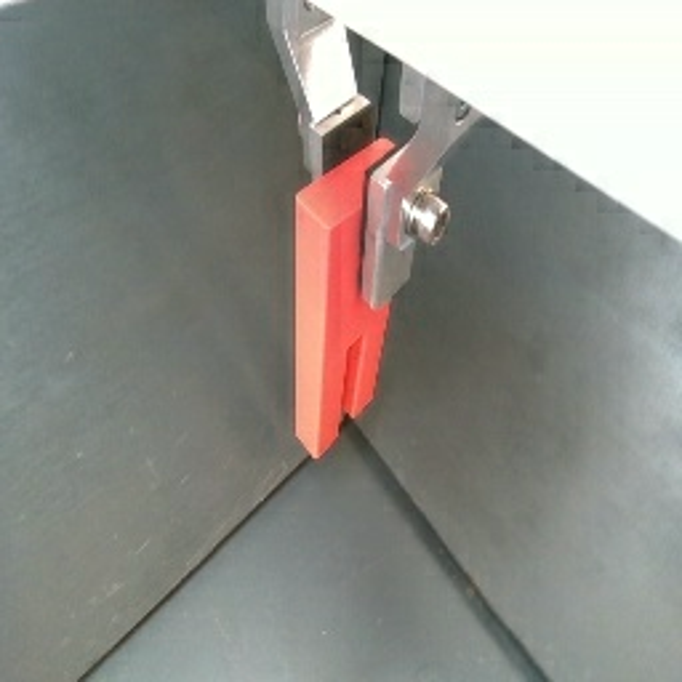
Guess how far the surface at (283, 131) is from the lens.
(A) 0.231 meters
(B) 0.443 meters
(A)
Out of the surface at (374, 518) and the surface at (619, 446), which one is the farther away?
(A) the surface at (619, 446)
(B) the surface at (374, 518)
(B)
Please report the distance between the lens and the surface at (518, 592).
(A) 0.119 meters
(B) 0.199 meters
(B)
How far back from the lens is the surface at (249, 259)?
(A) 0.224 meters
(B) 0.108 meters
(A)
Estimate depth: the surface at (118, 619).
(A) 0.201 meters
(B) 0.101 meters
(A)
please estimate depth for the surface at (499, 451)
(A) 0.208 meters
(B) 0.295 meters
(A)
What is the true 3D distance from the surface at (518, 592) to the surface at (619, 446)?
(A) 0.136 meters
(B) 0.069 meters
(B)
